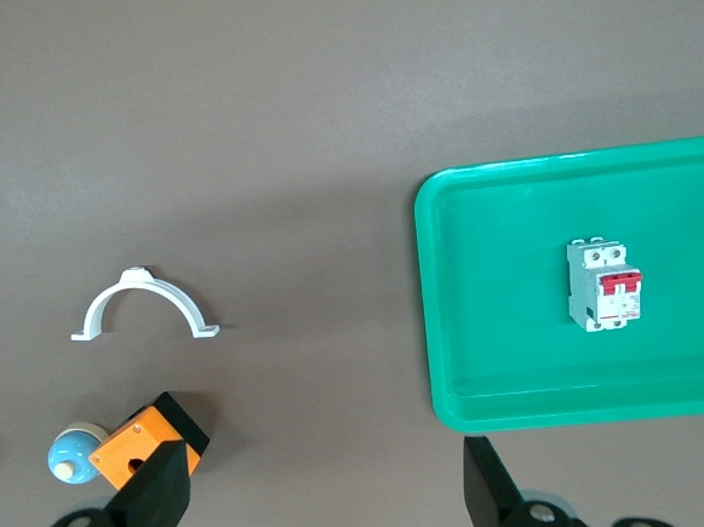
Input: what is distance of the breaker at (605, 287) to the camera
[A] 69.4 cm
[B] 38.5 cm
[C] 125.1 cm
Output: [B]
Input: Please tell me whether the surface at (240, 507) or the green tray at (433, 345) is farther from the camera.
[A] the surface at (240, 507)
[B] the green tray at (433, 345)
Output: [A]
Input: Of the surface at (582, 471) and the surface at (59, 525), which is a longer way from the camera?
[A] the surface at (59, 525)
[B] the surface at (582, 471)
Output: [B]
Input: What distance is the surface at (270, 402) from the camera at?
[A] 50.5 cm
[B] 12.8 cm
[C] 6.4 cm
[D] 25.4 cm
Output: [A]
Input: Tell me how far into the scene the surface at (480, 513) sits, measured from the camera.
[A] 50.3 cm
[B] 12.6 cm
[C] 25.2 cm
Output: [B]
Input: i need the depth for the surface at (415, 78)
[A] 59.2 cm
[B] 42.1 cm
Output: [B]
Input: Give me the range from the camera to the surface at (96, 257).
[A] 94.1 cm
[B] 47.8 cm
[C] 185.3 cm
[D] 24.3 cm
Output: [B]
